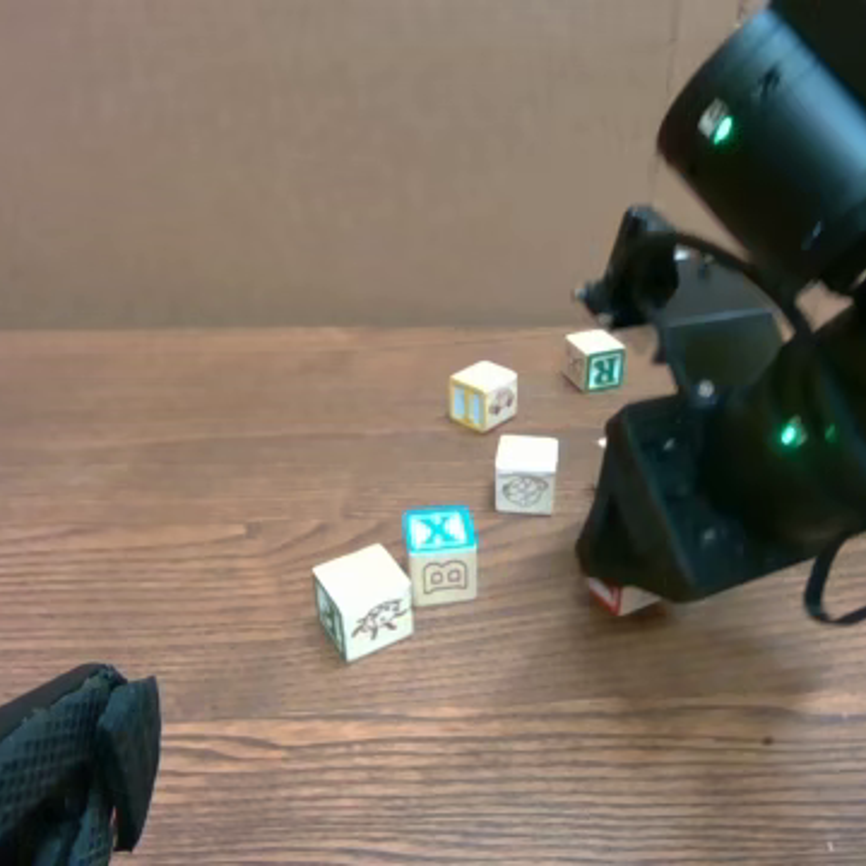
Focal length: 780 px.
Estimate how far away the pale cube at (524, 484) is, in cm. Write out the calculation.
True size ≈ 3.9 cm
Edge pixels: (523, 514), (528, 437)
Size in pixels = sqrt((528 - 523)^2 + (514 - 437)^2) = 77 px
Distance from the camera = focal length * true size / size in pixels = 780 * 3.9 / 77 = 39.5 cm
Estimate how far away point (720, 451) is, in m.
0.248
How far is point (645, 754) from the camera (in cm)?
28.3
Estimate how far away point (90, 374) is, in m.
0.526
